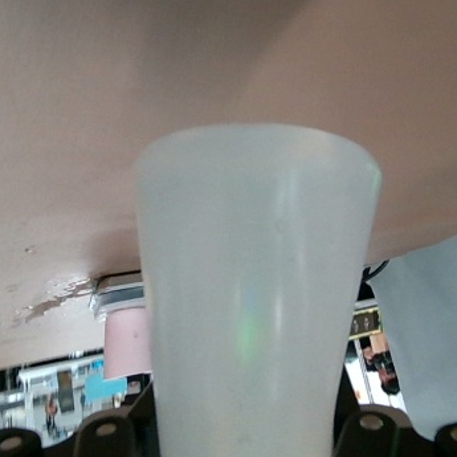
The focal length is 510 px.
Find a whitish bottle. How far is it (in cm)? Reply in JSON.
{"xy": [257, 293], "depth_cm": 13.4}
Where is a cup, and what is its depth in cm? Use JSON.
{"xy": [127, 343], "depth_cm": 64.6}
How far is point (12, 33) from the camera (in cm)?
19.2
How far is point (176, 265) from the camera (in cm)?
13.8
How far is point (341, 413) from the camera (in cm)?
12.7
